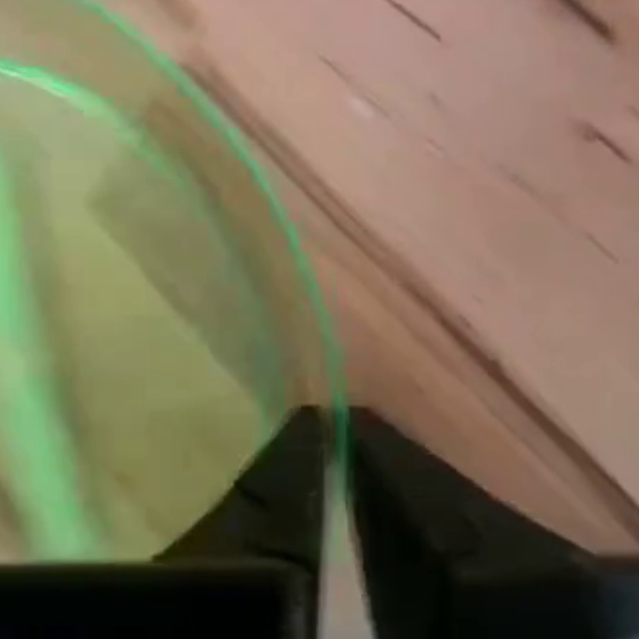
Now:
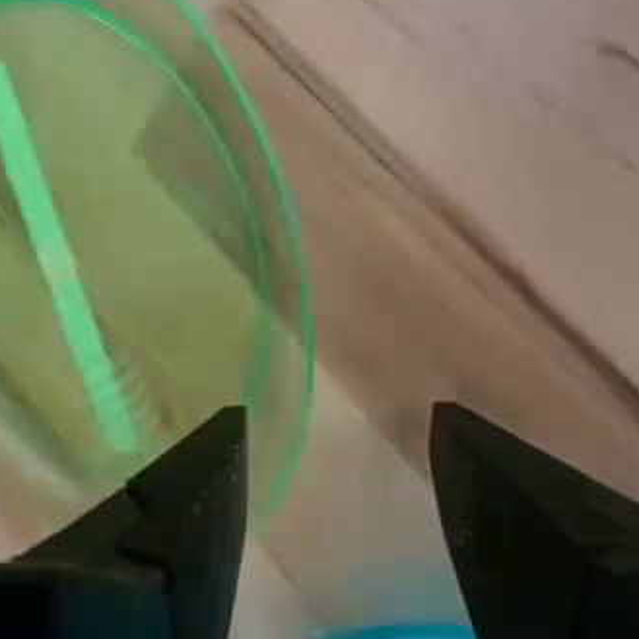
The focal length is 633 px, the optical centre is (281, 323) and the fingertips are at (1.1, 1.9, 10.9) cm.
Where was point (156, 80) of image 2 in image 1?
[109, 139]
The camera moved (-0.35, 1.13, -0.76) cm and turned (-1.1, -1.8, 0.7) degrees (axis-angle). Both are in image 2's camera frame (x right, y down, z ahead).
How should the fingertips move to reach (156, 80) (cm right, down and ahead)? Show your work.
Same point in image 1: (109, 139)
Lens distortion: small
Without the rotation = (109, 139) rotated by (1.1, 1.8, -0.7) degrees = (127, 129)
Shift in y = 129 - 80 = 49 px
Pixels from centre = 129 - 323 = -194 px
Depth = (focal length * move down - pixels from centre * move ahead) / shift = (633 * 1.13 - (-194) * (-0.76)) / 49 = (715.29 - 147.44) / 49 = 567.85 / 49 = 11.6 cm
Right of the camera = (x - centre x) * depth / focal length = (156 - 281) * 11.6 / 633 = -2.3 cm
Down from the camera = (y - centre y) * depth / focal length = (80 - 323) * 11.6 / 633 = -4.5 cm
From the fingertips = (right, down, depth) - fingertips = (-2.3, -4.5, 11.6) - (1.1, 1.9, 10.9) = (-3.4, -6.4, 0.7) cm
Between the fingers? no
